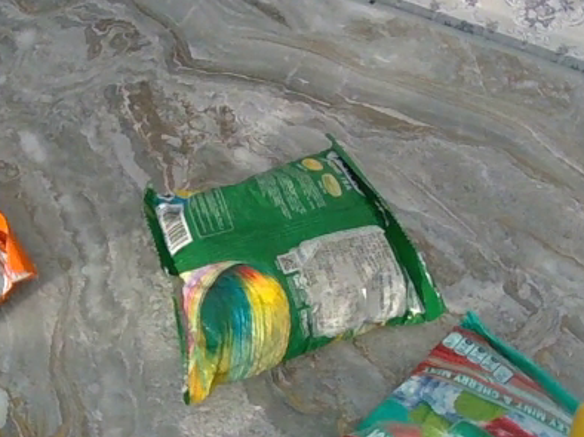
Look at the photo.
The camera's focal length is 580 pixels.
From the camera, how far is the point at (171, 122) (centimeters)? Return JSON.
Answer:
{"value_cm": 42.1}
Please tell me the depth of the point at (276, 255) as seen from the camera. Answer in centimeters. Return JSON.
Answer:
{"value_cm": 32.1}
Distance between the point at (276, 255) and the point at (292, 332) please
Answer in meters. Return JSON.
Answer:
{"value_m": 0.043}
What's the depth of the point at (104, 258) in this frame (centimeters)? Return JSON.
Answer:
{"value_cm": 36.1}
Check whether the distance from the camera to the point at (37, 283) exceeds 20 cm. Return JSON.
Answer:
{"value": true}
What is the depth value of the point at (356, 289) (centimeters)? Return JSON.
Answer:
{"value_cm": 32.4}
